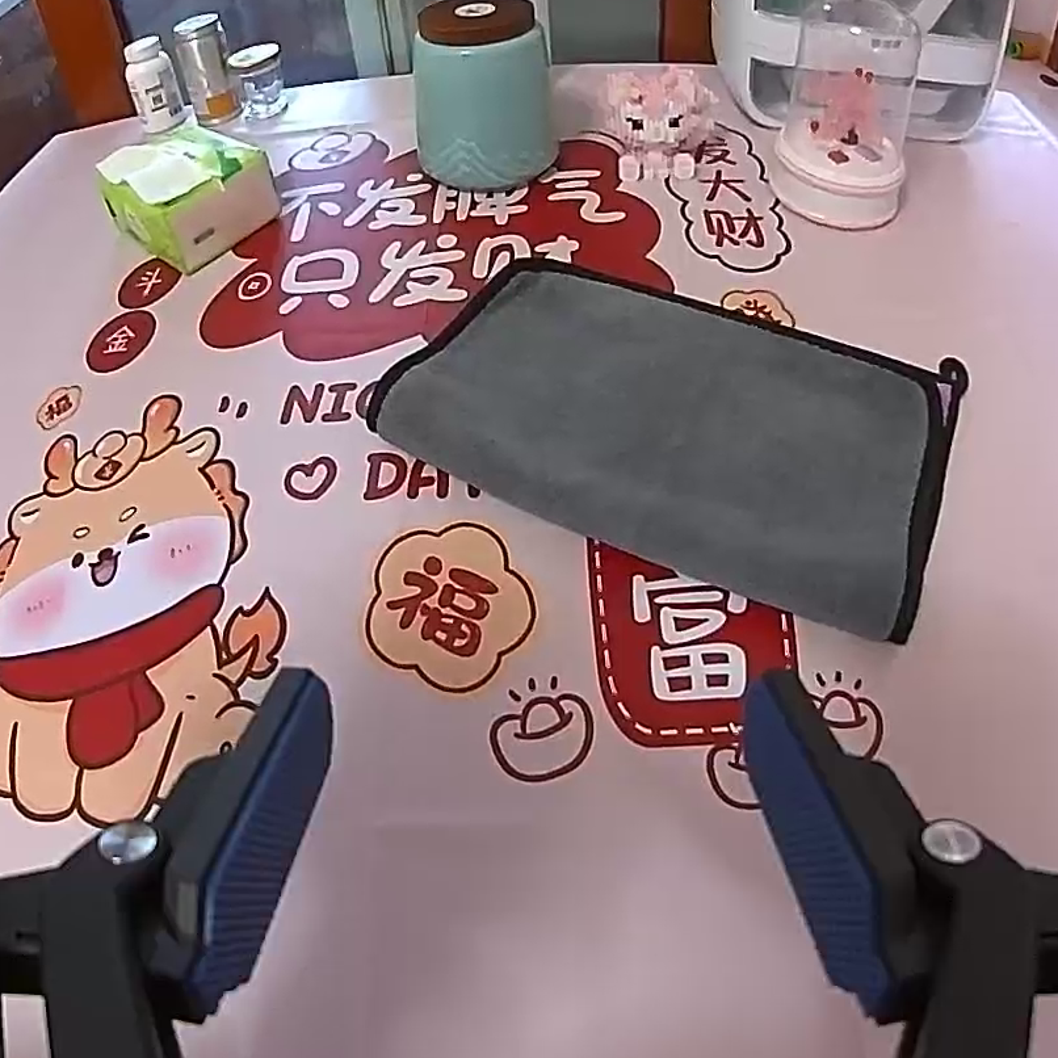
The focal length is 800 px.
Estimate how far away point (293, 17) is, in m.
0.748
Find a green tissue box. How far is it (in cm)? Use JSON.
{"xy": [187, 193], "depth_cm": 52.8}
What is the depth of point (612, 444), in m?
0.421
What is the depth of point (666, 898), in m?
0.289
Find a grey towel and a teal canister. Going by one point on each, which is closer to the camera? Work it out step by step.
Grey towel: pixel (763, 460), depth ≈ 41.1 cm
Teal canister: pixel (485, 134), depth ≈ 55.6 cm
Depths: 41.1 < 55.6
Answer: grey towel
